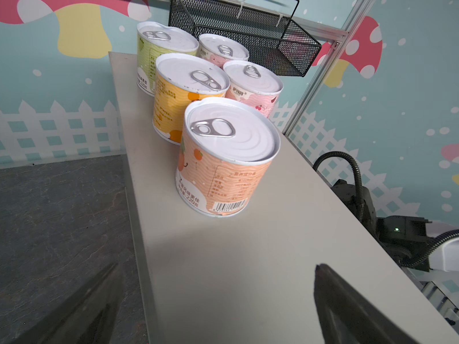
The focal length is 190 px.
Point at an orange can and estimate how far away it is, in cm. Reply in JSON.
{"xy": [229, 151], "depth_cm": 12.9}
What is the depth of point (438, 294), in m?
0.595
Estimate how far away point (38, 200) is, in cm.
47.0
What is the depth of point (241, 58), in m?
0.257
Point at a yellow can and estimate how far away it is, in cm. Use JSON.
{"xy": [190, 79], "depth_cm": 18.3}
